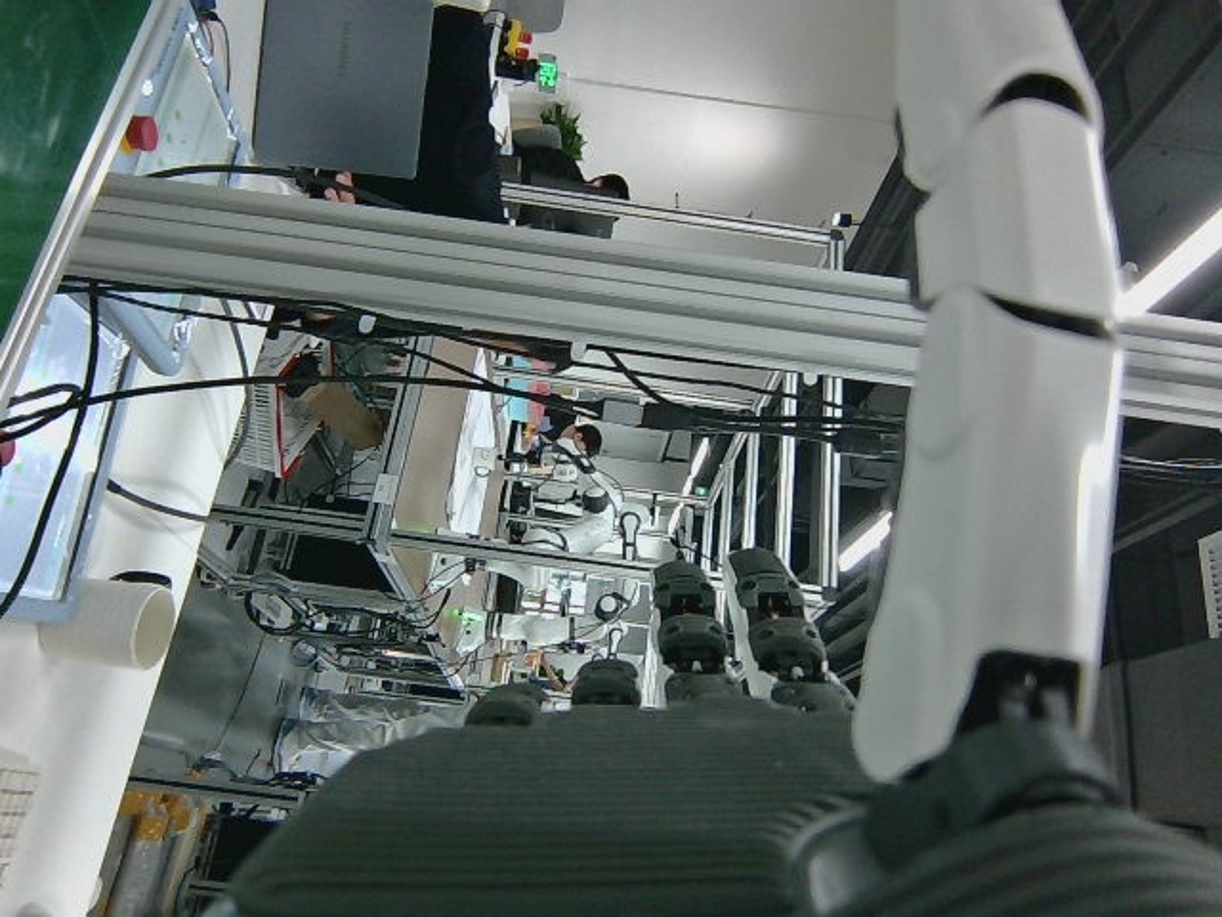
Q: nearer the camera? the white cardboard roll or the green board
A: the green board
